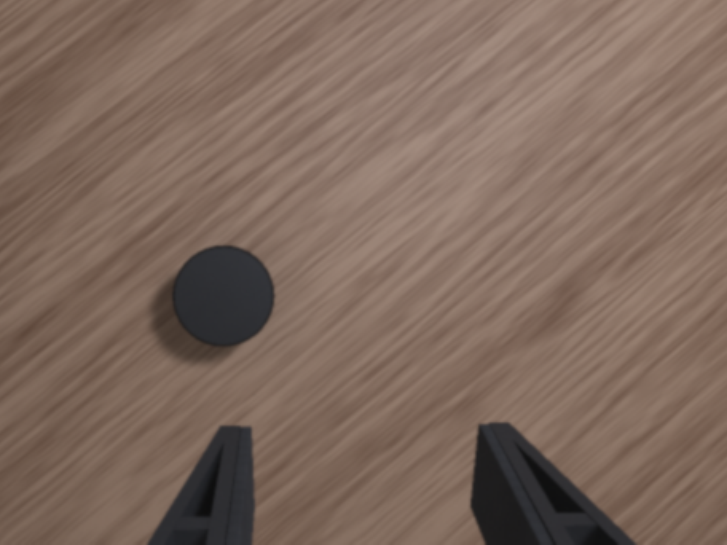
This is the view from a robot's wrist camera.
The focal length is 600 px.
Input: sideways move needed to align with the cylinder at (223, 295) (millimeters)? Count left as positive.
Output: +42
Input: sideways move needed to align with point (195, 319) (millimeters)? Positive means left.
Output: +55
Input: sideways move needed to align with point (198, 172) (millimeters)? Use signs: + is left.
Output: +58
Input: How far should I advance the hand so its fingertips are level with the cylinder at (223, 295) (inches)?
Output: 7.1
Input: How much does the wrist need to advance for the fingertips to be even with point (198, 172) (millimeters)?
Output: 227
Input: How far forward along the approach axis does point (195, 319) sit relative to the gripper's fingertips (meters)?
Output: 0.176
